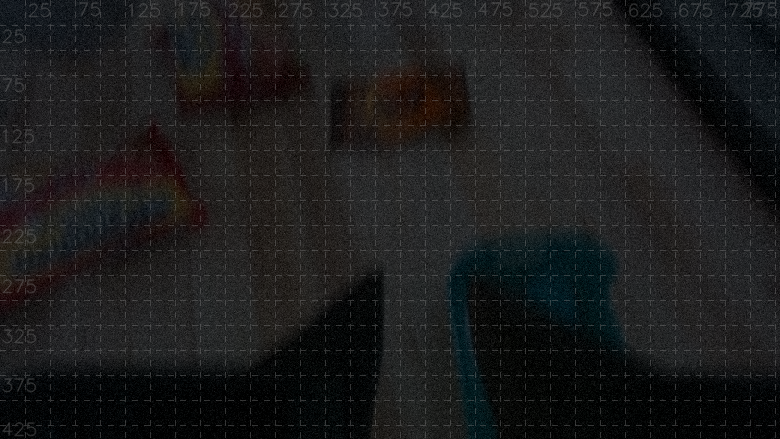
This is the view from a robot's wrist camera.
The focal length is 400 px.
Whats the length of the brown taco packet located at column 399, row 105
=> Roughly 12.1cm.
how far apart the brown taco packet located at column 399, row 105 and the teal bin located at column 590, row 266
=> Roughly 20.2cm.
